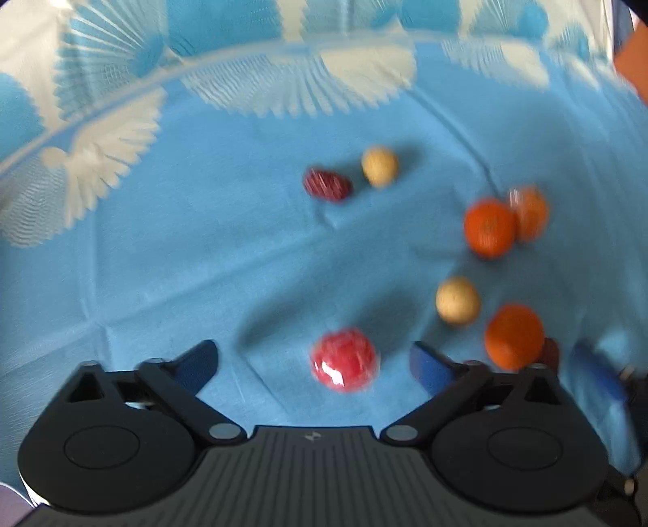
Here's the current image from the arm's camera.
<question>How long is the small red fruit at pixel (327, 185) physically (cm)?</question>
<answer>3.2</answer>
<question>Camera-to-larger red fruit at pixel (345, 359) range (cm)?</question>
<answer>13.1</answer>
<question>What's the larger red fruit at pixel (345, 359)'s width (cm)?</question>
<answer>3.1</answer>
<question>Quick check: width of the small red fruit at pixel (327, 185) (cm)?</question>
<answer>1.8</answer>
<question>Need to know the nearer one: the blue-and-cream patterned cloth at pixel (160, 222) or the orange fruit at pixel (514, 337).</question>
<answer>orange fruit</answer>
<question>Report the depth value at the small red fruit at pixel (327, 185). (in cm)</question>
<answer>18.2</answer>
